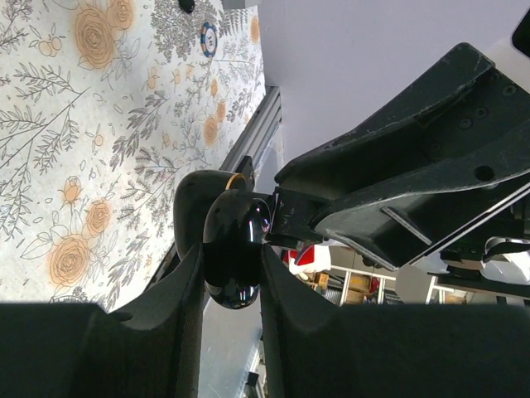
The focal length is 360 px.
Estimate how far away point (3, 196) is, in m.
0.219
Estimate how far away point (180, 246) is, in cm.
16.0
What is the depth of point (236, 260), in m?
0.131
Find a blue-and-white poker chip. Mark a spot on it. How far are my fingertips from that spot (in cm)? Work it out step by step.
Where the fingertips would meet: at (234, 247), depth ~ 14.9 cm
Blue-and-white poker chip: at (208, 39), depth ~ 43.3 cm
Ahead = object depth - fingertip depth = 43.3 - 14.9 = 28.4 cm
Right of the fingertips ~ -3.7 cm
Down from the fingertips ~ -21.8 cm
Distance = sqrt(ahead**2 + right**2 + down**2) = sqrt(28.4**2 + (-3.7)**2 + (-21.8)**2) = 36.0 cm
